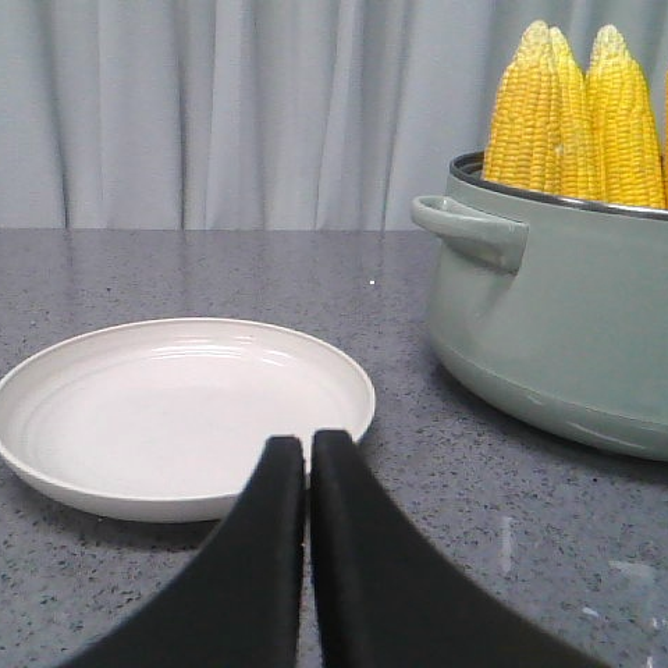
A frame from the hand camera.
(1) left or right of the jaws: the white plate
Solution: left
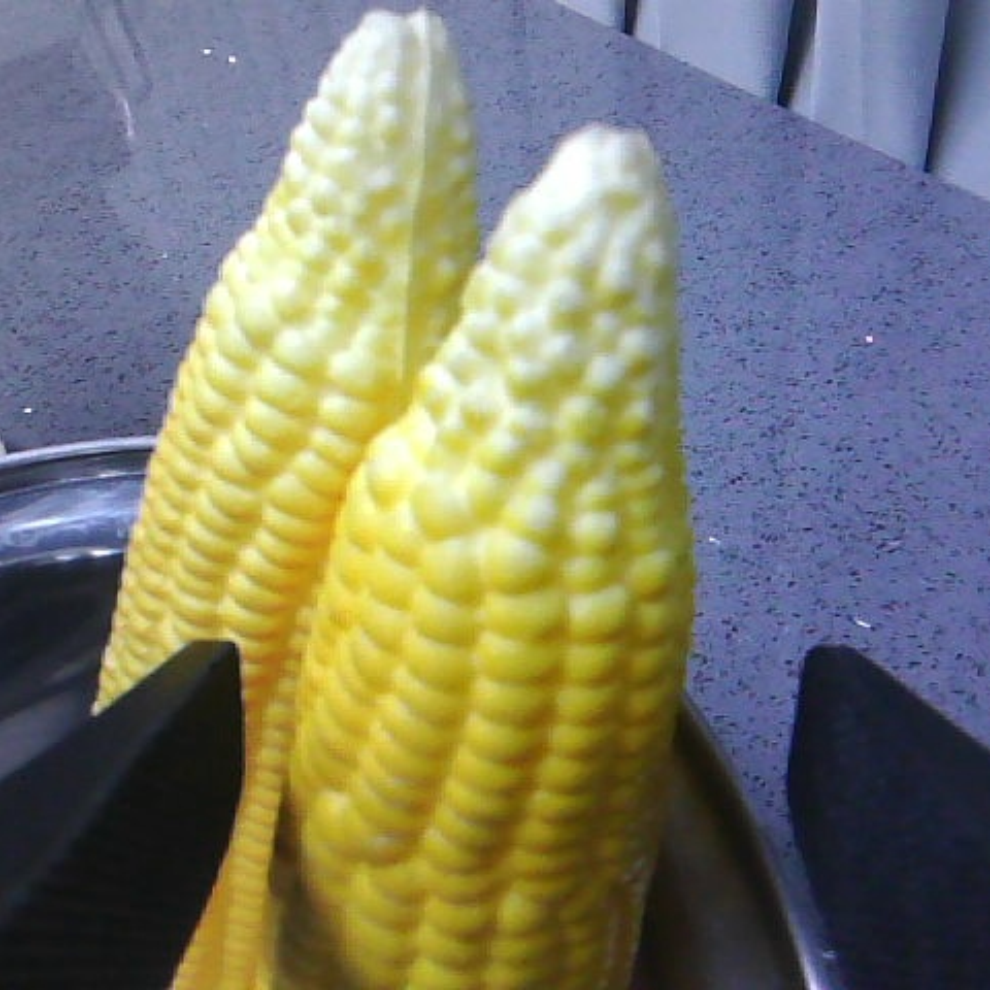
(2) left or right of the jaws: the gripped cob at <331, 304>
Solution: left
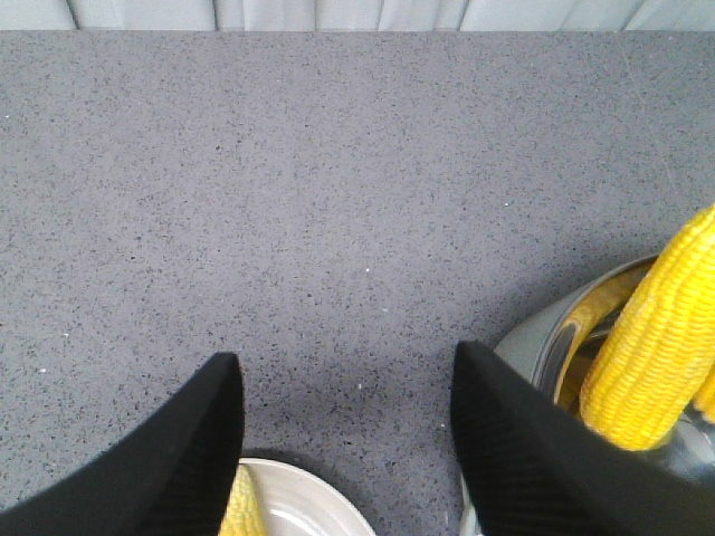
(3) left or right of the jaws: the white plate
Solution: left
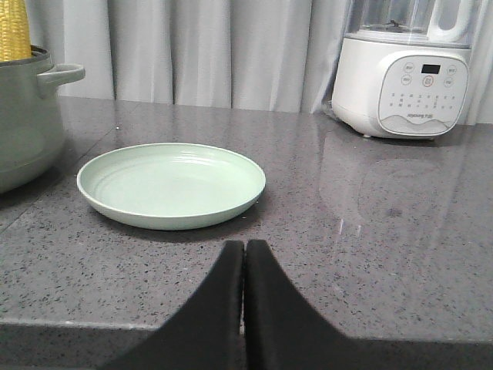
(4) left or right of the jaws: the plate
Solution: left
